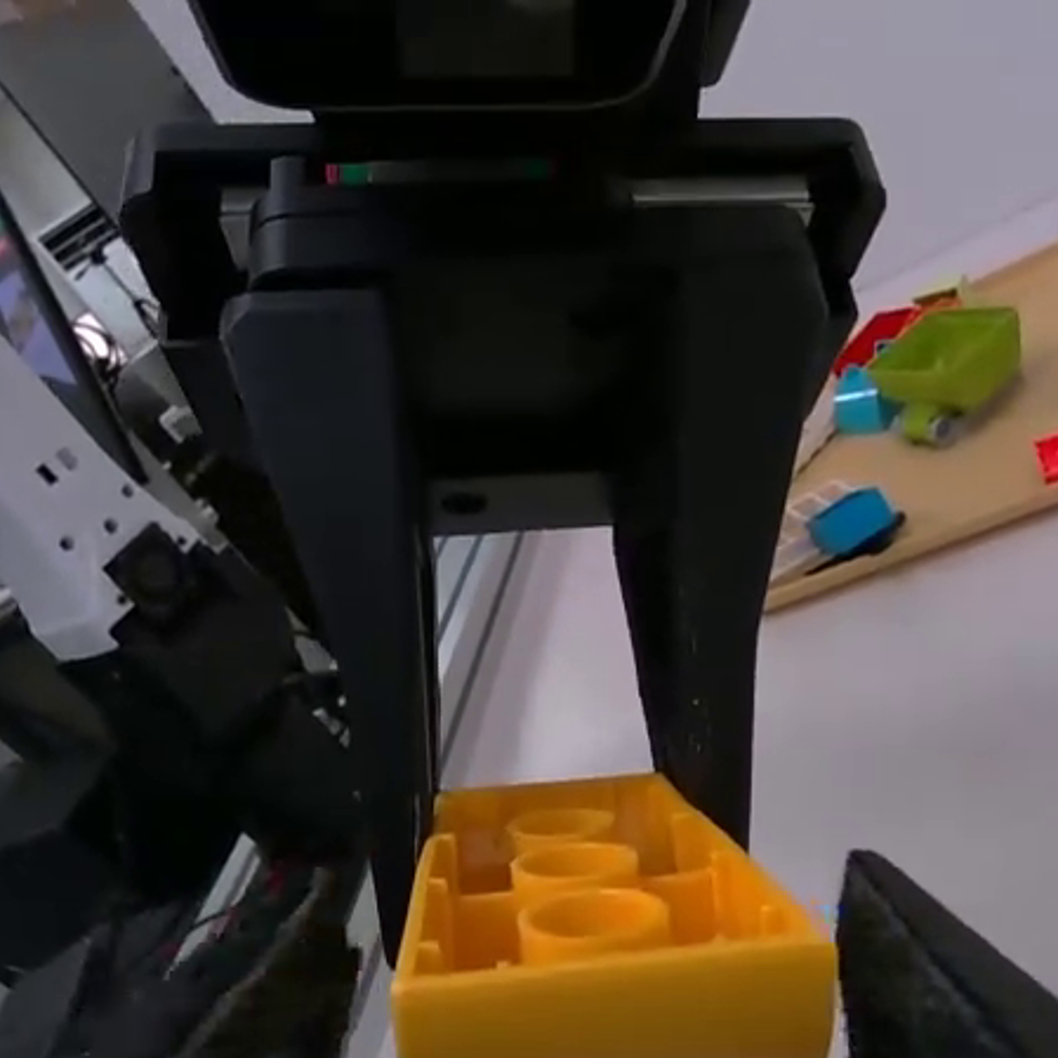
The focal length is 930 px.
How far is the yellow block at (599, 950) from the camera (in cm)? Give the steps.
Actual span ≈ 3.1 cm
Opposite edges: (399, 961), (829, 939)
Apparent span = sqrt((829 - 399)^2 + (961 - 939)^2) = 431 px
Distance from the camera = focal length * actual span / apparent span = 930 * 3.1 / 431 = 6.7 cm
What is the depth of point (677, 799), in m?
0.11
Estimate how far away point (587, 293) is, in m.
0.12
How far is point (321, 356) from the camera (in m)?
0.11
